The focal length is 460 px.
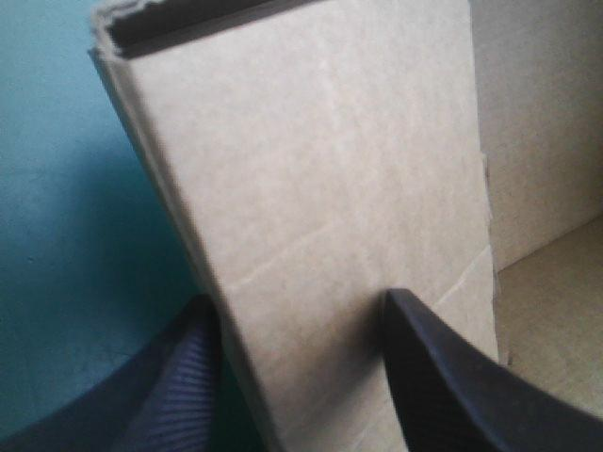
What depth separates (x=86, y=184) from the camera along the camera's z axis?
271 mm

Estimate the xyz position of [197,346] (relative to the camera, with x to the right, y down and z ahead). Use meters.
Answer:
(-0.021, 0.030, 0.096)

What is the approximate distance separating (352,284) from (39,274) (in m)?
0.211

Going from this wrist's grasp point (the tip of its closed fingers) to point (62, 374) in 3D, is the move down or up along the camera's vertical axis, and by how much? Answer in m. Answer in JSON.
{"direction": "down", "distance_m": 0.063}

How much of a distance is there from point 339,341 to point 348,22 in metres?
0.075

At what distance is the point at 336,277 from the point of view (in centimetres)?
11.2

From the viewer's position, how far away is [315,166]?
102 millimetres

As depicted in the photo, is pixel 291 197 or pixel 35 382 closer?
pixel 291 197

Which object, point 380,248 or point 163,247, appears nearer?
point 380,248

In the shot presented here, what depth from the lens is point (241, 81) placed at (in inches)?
3.39

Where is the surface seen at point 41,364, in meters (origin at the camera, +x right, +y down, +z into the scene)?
(-0.139, 0.088, 0.256)

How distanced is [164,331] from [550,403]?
0.070m

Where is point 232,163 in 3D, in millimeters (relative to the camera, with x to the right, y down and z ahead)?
(-12, -7, 88)

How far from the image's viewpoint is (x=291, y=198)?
99 millimetres

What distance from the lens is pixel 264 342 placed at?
0.100 metres

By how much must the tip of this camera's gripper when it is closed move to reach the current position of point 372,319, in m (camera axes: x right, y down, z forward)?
(0.018, 0.000, 0.003)

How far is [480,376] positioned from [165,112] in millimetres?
68

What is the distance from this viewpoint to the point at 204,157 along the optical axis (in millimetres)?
84

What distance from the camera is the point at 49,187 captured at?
262 mm

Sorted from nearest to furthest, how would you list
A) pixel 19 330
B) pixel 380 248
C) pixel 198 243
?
pixel 198 243 → pixel 380 248 → pixel 19 330

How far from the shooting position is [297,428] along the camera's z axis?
11.2cm

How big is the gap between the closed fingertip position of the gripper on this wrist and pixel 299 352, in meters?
0.013

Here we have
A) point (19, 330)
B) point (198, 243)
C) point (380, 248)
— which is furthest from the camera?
point (19, 330)

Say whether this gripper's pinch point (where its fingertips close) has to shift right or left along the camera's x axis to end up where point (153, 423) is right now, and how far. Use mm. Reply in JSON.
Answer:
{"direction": "left", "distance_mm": 23}

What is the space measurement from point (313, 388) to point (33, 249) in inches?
8.19

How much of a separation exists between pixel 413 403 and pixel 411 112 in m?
0.070

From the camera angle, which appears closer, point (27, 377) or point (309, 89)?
point (309, 89)
